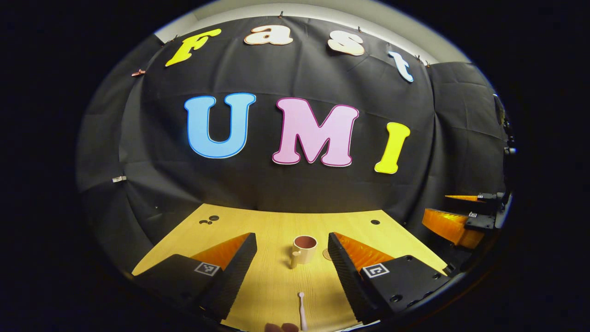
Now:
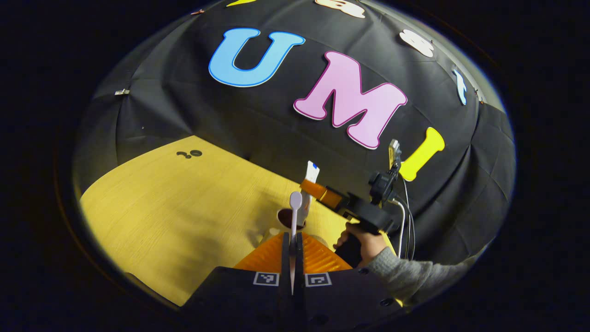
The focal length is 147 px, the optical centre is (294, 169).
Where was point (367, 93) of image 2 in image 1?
[324, 124]
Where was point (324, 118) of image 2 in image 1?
[299, 160]
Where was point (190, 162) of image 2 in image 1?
[213, 226]
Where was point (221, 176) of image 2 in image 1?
[244, 229]
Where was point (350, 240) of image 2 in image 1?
moved
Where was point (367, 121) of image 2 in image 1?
[333, 146]
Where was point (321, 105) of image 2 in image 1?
[293, 151]
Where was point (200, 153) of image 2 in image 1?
[217, 217]
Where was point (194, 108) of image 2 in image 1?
[194, 181]
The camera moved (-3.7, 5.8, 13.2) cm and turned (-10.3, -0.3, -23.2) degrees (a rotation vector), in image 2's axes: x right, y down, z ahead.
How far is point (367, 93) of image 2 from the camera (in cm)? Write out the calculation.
Match in image 1: (324, 124)
Lens distortion: too large to triangulate
Estimated depth: about 39.6 cm
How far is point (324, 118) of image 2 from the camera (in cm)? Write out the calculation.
Match in image 1: (299, 160)
Lens distortion: too large to triangulate
Estimated depth: about 47.1 cm
